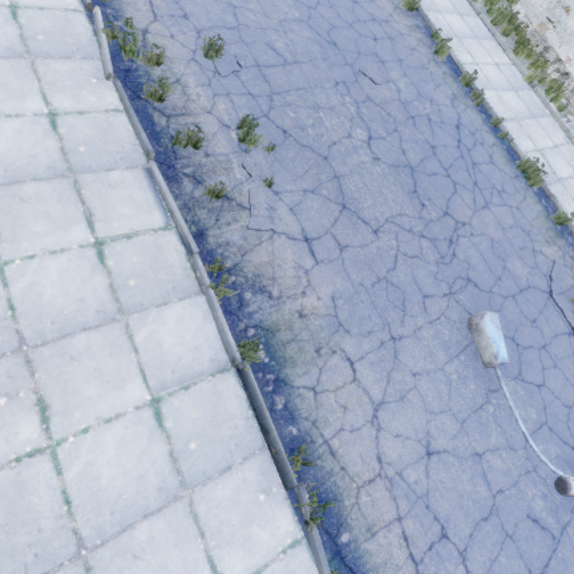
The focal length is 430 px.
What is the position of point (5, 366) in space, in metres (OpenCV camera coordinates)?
(-2.80, 0.76, 4.36)

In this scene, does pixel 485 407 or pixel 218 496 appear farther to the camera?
pixel 485 407

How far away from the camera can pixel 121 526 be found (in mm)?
4294

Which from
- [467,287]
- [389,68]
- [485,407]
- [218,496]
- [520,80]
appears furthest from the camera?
[520,80]

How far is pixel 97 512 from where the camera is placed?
4.26m

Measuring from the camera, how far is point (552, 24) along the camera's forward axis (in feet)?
41.8

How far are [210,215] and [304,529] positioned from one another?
4.03 meters

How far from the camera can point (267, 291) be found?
5.90 meters

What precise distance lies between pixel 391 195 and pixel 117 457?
5.95m

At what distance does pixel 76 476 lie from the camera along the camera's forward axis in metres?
4.29

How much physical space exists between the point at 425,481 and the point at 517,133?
921 cm

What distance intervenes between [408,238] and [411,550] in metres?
4.58

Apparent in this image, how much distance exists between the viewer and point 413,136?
876 cm

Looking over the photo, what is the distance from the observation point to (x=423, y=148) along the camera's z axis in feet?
28.7

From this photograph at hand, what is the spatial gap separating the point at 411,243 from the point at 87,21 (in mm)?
6401

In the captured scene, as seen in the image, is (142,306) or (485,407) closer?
(142,306)

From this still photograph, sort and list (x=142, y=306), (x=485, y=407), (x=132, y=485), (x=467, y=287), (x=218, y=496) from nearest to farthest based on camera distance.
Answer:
1. (x=132, y=485)
2. (x=218, y=496)
3. (x=142, y=306)
4. (x=485, y=407)
5. (x=467, y=287)

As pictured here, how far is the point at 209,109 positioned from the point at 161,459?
511 centimetres

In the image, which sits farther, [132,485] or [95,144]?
[95,144]

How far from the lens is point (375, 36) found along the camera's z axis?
9.71 m

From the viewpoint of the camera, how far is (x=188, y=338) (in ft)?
17.0

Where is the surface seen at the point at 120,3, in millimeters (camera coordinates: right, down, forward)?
(-2797, -4781, 6775)

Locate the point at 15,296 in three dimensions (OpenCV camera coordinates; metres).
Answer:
(-2.90, 0.08, 4.60)
